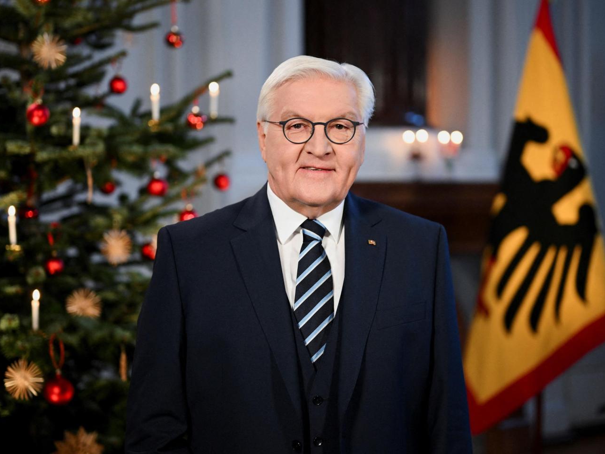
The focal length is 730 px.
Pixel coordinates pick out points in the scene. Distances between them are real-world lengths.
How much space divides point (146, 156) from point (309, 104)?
1.14m

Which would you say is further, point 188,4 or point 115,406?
point 188,4

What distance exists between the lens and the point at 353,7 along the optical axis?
405cm

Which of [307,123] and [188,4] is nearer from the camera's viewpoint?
[307,123]

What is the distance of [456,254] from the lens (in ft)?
13.7

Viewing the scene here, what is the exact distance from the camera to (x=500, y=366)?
3.33 m

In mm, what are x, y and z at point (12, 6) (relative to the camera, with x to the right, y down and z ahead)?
(-877, -666, 2238)

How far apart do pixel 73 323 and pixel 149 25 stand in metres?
1.04

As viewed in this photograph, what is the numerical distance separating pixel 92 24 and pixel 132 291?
2.81 ft

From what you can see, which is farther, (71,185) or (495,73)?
(495,73)

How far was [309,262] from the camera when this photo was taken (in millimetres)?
1382

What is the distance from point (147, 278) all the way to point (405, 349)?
4.05ft

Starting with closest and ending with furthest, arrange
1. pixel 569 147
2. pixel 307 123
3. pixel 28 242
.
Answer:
pixel 307 123
pixel 28 242
pixel 569 147

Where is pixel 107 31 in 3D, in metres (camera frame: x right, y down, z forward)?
(-0.66, -0.67, 2.51)

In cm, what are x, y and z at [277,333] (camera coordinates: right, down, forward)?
(-5, 19, 132)

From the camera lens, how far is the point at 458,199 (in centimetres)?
397

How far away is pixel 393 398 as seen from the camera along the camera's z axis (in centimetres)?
135

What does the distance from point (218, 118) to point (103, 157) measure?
18.2 inches

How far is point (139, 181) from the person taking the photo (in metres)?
3.74

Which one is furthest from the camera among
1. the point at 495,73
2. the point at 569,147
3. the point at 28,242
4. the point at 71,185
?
the point at 495,73

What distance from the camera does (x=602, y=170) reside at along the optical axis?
4.54 m

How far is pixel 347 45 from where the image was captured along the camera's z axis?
4.07m

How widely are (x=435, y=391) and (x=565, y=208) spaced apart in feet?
6.99
